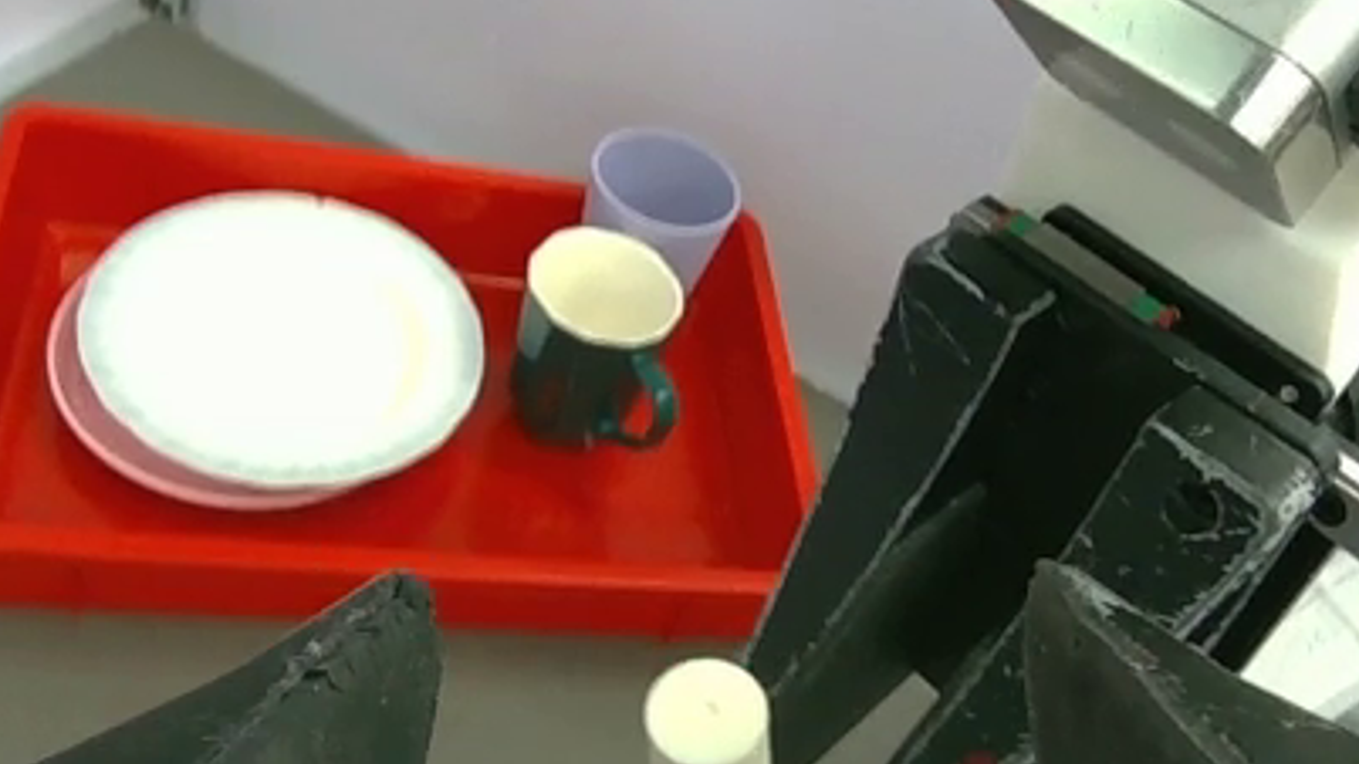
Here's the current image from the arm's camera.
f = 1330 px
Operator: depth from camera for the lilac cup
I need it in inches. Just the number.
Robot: 31.1
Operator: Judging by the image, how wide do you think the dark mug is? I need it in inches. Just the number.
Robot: 3.2
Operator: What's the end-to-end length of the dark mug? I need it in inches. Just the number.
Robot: 4.7
